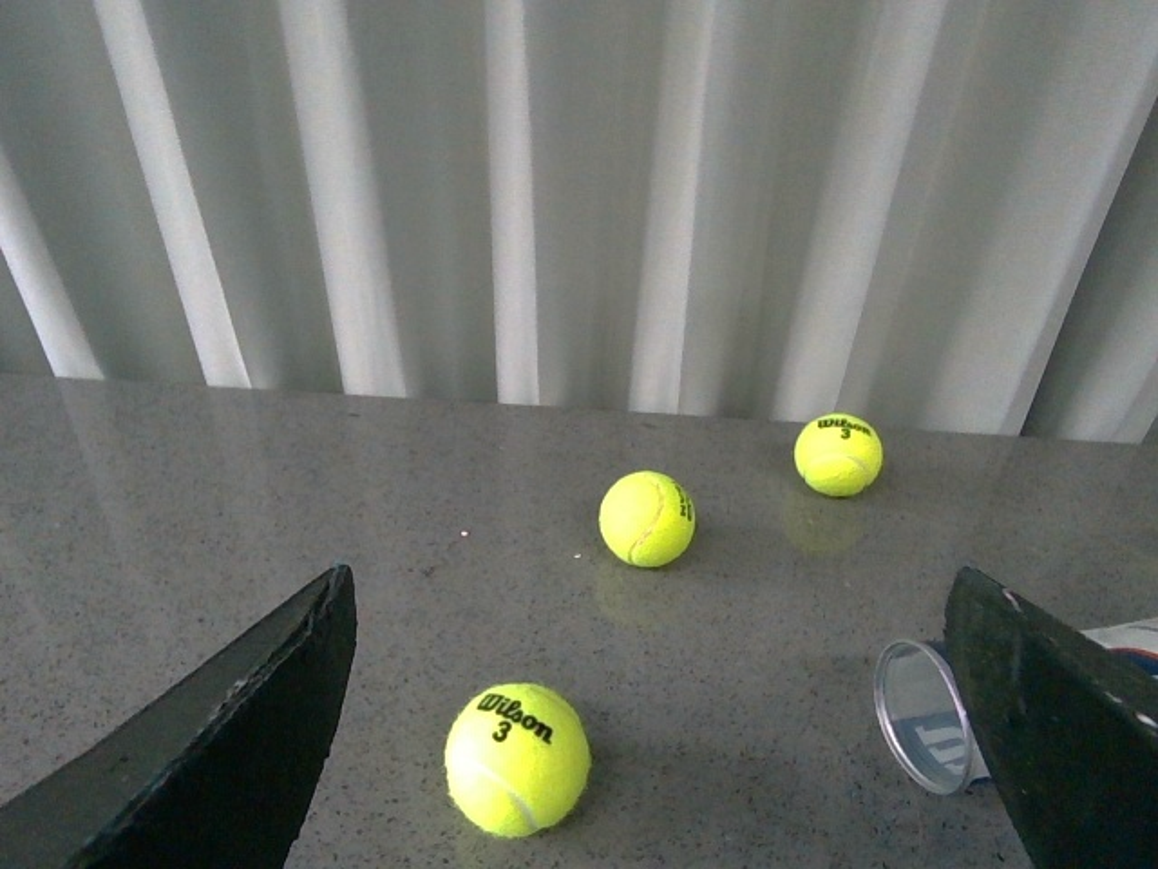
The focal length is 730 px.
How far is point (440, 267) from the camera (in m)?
0.675
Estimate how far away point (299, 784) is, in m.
0.084
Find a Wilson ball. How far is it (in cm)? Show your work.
Location: (514, 757)
Opposite edges: (444, 760), (592, 760)
Span in the image = 592 - 444 = 148 px
True span: about 6.9 cm
Depth = focal length * true span / span in the image = 730 * 6.9 / 148 = 34.0 cm
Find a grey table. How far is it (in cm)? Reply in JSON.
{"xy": [218, 491], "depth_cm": 57.2}
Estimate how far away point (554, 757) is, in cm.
32.4
